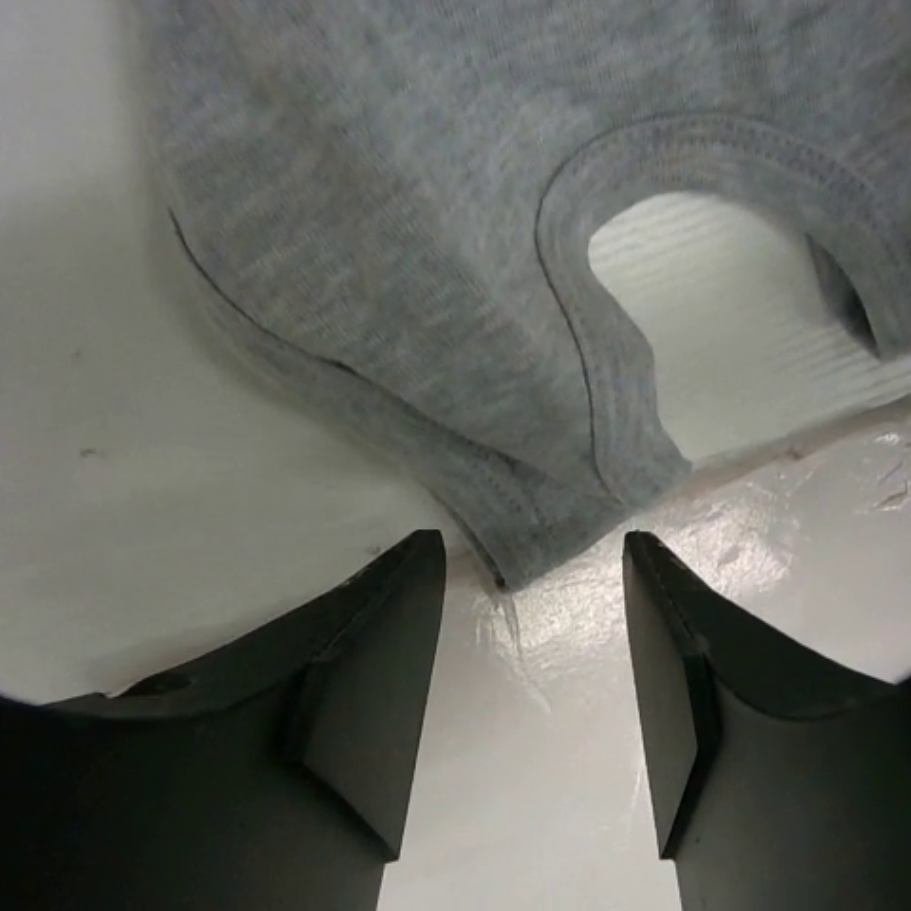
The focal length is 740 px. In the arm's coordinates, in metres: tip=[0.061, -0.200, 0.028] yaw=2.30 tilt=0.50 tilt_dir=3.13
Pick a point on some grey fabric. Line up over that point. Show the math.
Grey fabric: pixel (391, 171)
Going straight down, the gripper lands at: (514, 520)
Error right in the picture ≈ -0.017 m
Error up in the picture ≈ 0.071 m
Picture right, in the arm's axes = (cos(yaw), sin(yaw)) = (cos(2.30), sin(2.30)) = (-0.666, 0.746)
Picture up, in the arm's axes = (-sin(yaw), cos(yaw)) = (-0.746, -0.666)
Move = error right × picture right + error up × picture up = -0.017 × (-0.666, 0.746) + 0.071 × (-0.746, -0.666) = (-0.042, -0.060) m
Target = tip + move = (0.061, -0.200) + (-0.042, -0.060) = (0.019, -0.260) m
Length of the move = √((-0.042)² + (-0.060)²) = 0.073 m
Lined up before the move (within 0.02 m)? 0.073 ≥ 0.02, so no
